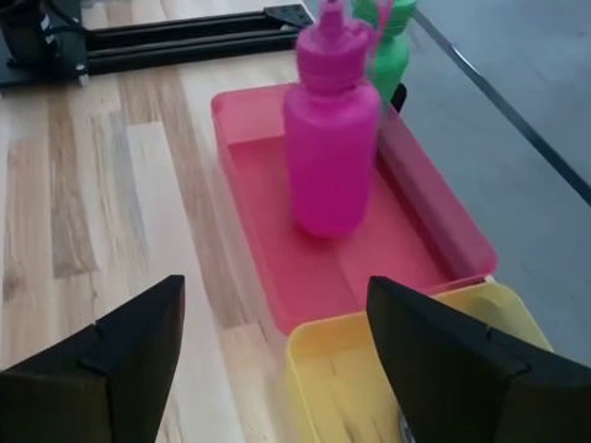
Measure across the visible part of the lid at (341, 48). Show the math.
Real size ~ 4.8 cm
Edge pixels: (300, 36), (366, 56)
Size in the image = sqrt((366 - 300)**2 + (56 - 36)**2) = 69 px
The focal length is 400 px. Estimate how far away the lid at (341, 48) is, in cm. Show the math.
Distance from the camera = focal length * real size / size in the image = 400 * 4.8 / 69 = 27.8 cm
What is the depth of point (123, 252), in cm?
38.3
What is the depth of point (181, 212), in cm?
41.4
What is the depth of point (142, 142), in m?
0.466
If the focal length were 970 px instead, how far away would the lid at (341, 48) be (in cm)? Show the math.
Distance from the camera = focal length * real size / size in the image = 970 * 4.8 / 69 = 67.5 cm
